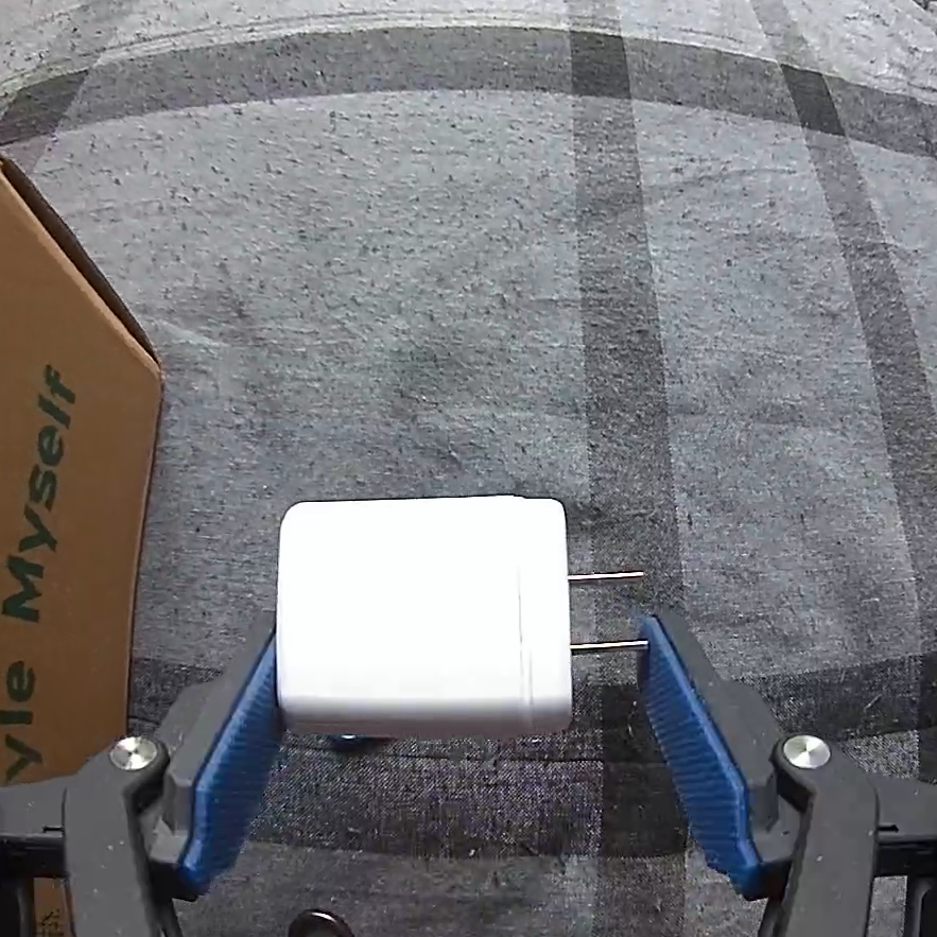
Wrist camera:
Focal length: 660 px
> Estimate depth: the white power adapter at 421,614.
4.1 in.
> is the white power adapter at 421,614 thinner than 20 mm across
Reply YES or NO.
NO.
